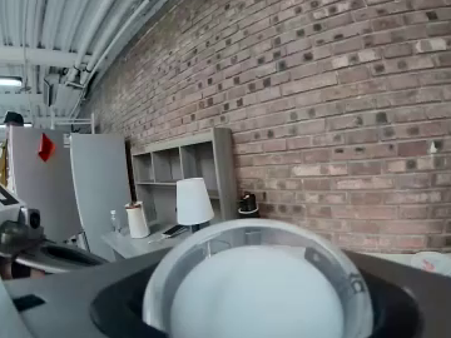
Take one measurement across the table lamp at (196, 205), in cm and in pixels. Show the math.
Physical size ~ 13.9 cm
Edge pixels: (177, 205), (211, 205)
Apparent size = 211 - 177 = 34 px
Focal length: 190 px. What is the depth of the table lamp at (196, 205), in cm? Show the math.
Distance from the camera = focal length * physical size / apparent size = 190 * 13.9 / 34 = 77.7 cm
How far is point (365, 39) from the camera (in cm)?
58.6
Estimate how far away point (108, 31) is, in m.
1.402
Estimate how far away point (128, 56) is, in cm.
168.2
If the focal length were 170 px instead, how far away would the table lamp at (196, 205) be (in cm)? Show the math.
Distance from the camera = focal length * physical size / apparent size = 170 * 13.9 / 34 = 69.5 cm
